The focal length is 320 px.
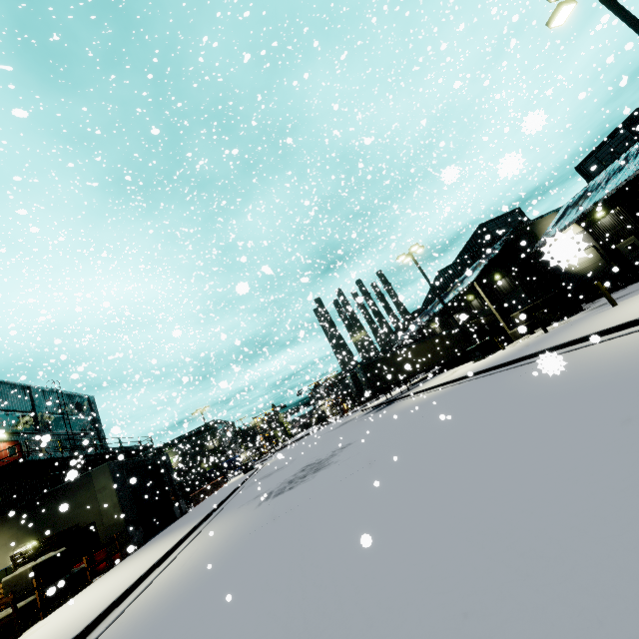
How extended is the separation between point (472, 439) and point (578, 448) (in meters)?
2.81

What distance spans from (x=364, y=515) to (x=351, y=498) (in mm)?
1509

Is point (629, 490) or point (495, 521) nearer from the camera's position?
point (629, 490)

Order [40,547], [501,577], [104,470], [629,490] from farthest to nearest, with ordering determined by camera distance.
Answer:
1. [104,470]
2. [40,547]
3. [629,490]
4. [501,577]

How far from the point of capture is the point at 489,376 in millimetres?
14336

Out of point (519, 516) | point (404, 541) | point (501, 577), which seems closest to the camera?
point (501, 577)

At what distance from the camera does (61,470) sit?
25938mm

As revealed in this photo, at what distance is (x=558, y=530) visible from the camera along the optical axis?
2844mm

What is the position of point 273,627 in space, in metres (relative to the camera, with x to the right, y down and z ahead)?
(-0.54, 3.56, 3.69)

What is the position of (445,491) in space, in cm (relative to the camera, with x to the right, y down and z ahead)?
(192, 262, 486)

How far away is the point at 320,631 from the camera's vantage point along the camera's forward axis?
3.19 m

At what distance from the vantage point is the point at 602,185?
72.8ft

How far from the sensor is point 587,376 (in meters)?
6.83

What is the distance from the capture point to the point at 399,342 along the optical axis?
43.4 meters

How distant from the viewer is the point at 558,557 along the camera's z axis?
2561mm

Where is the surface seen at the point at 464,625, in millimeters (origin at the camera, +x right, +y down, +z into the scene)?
(1090, 2295, 2396)

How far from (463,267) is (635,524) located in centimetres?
3549

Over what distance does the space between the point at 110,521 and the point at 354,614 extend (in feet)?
65.2

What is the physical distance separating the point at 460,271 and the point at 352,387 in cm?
1766

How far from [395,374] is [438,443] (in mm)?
23422

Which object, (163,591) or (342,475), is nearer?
(163,591)

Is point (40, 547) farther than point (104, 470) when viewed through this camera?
No

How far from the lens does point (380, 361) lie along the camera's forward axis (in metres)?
31.0
